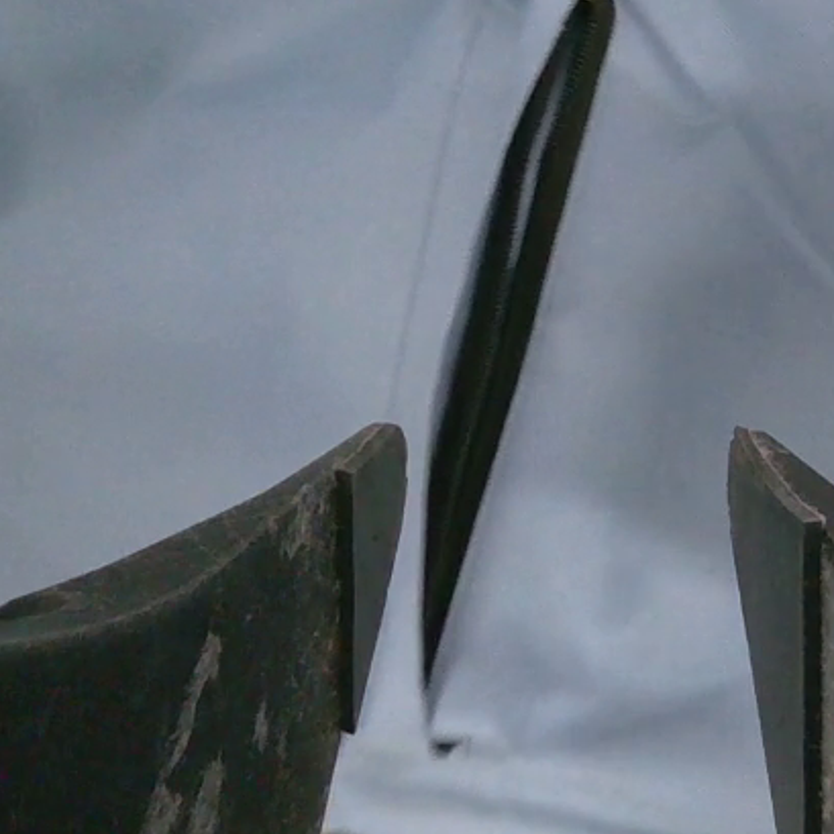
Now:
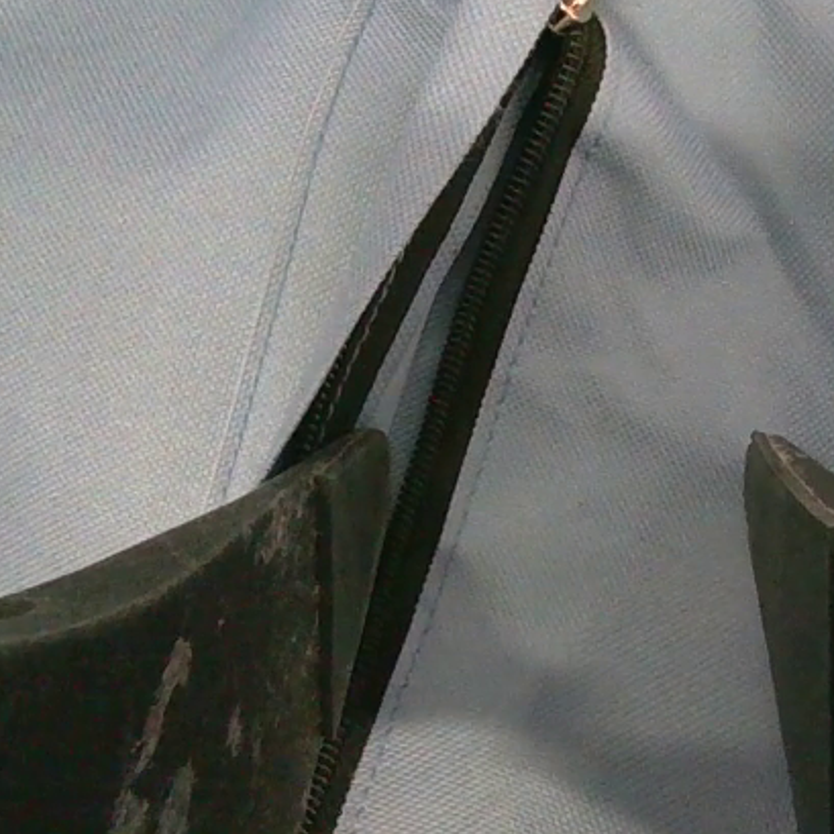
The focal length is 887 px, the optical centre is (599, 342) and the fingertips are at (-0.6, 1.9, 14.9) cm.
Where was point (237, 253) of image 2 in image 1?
[411, 169]
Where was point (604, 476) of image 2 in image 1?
[636, 283]
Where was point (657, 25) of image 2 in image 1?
[652, 3]
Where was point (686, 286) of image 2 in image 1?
[676, 154]
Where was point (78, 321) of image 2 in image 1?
[319, 220]
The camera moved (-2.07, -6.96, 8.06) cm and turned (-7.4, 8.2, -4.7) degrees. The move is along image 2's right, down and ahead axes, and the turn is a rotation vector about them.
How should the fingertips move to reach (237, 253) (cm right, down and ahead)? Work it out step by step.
Match in image 1: (411, 169)
Lens distortion: small
Without the rotation = (411, 169) rotated by (7.4, -8.2, 4.7) degrees = (285, 14)
Shift in y = 14 - 253 = -239 px
Pixels from centre = 14 - 342 = -328 px
Depth = (focal length × move down - pixels from centre × move ahead) / shift = (887 × (-6.96) - (-328) × 8.06) / (-239) = (-6173.52 - (-2643.68)) / (-239) = -3529.84 / (-239) = 14.8 cm
Right of the camera = (x - centre x) × depth / focal length = (237 - 599) × 14.8 / 887 = -6.0 cm
Down from the camera = (y - centre y) × depth / focal length = (253 - 342) × 14.8 / 887 = -1.5 cm
Offset = (right, down, depth) - fingertips = (-6.0, -1.5, 14.8) - (-0.6, 1.9, 14.9) = (-5.4, -3.4, -0.1) cm
If I closed now, would that point be between the fingertips? no
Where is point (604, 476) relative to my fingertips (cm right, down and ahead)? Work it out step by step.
Match in image 1: (636, 283)
Lens distortion: small
Without the rotation = (636, 283) rotated by (7.4, -8.2, 4.7) degrees = (518, 164)
Shift in y = 164 - 476 = -312 px
Pixels from centre = 164 - 342 = -178 px
Depth = (focal length × move down - pixels from centre × move ahead) / shift = (887 × (-6.96) - (-178) × 8.06) / (-312) = (-6173.52 - (-1434.68)) / (-312) = -4738.84 / (-312) = 15.2 cm
Right of the camera = (x - centre x) × depth / focal length = (604 - 599) × 15.2 / 887 = 0.1 cm
Down from the camera = (y - centre y) × depth / focal length = (476 - 342) × 15.2 / 887 = 2.3 cm
Offset = (right, down, depth) - fingertips = (0.1, 2.3, 15.2) - (-0.6, 1.9, 14.9) = (0.7, 0.4, 0.3) cm
If I closed now, would that point be between the fingertips? yes
